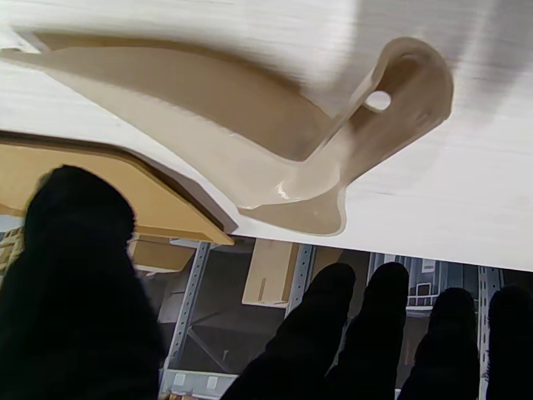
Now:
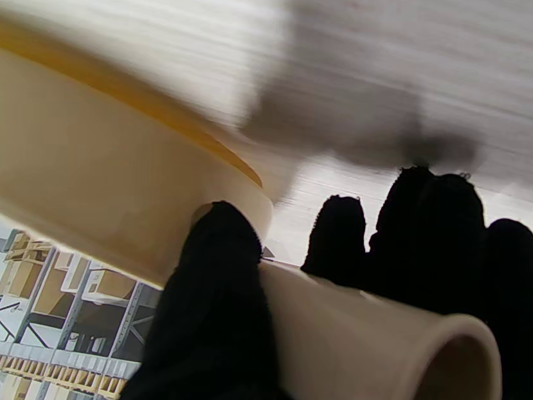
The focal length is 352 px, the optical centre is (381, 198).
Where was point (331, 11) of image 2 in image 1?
out of view
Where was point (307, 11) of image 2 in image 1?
out of view
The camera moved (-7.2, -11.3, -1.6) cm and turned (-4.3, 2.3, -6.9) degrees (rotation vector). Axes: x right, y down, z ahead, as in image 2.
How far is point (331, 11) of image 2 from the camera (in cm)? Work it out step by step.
Same point in image 1: out of view, so can't triangulate
Depth ≈ 6.8 cm
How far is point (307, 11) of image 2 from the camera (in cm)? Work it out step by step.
Same point in image 1: out of view, so can't triangulate
Depth ≈ 6.9 cm
